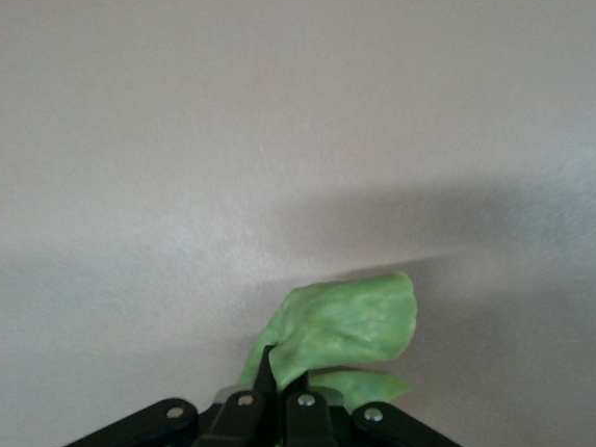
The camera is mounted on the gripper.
Prompt: Which is farther out, the spot at x=281, y=423 or the spot at x=520, y=62?
Response: The spot at x=520, y=62.

Prompt: How far apart, point to point, are the spot at x=42, y=362 and the wrinkly green lettuce at x=344, y=331? Round it.
Response: ~16 centimeters.

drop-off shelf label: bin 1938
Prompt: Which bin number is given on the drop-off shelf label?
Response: The label gives bin 1938.

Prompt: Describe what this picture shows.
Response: A black robotic gripper holds a piece of green, leafy material that looks like lettuce above a plain, greyish surface.

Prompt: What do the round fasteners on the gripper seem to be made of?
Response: They seem to be made of shiny metal.

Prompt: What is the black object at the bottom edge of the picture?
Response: A gripper

